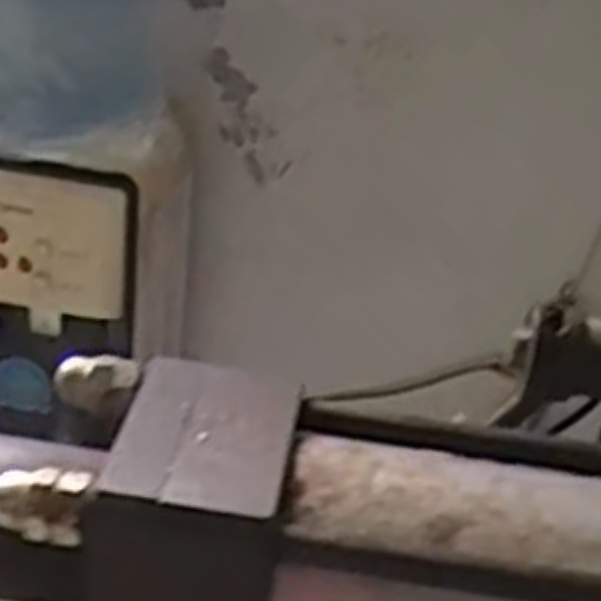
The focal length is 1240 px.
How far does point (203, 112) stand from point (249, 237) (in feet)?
0.666

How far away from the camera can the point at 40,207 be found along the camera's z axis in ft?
4.678

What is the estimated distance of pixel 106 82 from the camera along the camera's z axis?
1.443 metres

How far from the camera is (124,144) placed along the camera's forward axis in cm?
149.3

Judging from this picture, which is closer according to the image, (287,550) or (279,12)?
(287,550)

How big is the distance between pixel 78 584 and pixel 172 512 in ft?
0.161

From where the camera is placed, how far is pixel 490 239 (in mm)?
1747

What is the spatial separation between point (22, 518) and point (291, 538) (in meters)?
0.087

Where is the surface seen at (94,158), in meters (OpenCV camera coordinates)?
(-0.251, -0.173, 1.503)

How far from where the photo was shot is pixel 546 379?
628 mm

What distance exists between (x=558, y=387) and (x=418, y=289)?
3.667 ft

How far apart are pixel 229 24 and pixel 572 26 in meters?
0.434

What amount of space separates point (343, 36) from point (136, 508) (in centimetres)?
125.6

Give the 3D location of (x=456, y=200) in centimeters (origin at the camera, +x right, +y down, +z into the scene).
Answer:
(21.2, -13.7, 171.2)

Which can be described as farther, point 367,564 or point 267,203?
point 267,203

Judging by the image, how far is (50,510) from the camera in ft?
1.292

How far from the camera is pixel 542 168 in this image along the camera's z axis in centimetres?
169.2

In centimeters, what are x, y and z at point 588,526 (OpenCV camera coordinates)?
(9.5, 7.5, 41.6)

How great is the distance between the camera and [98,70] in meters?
1.434

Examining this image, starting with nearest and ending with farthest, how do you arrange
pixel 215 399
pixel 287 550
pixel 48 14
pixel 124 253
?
pixel 287 550 → pixel 215 399 → pixel 48 14 → pixel 124 253

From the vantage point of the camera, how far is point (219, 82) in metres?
1.619

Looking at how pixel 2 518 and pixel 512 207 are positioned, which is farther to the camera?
pixel 512 207

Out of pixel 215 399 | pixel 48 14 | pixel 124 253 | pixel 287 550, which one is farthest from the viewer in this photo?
pixel 124 253
